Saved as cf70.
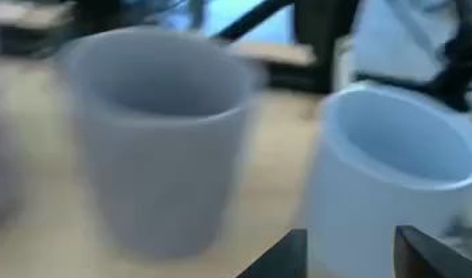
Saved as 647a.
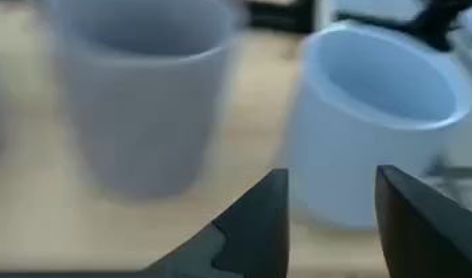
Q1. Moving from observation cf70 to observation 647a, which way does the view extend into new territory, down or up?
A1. Down

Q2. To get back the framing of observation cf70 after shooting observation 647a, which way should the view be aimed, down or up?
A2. Up

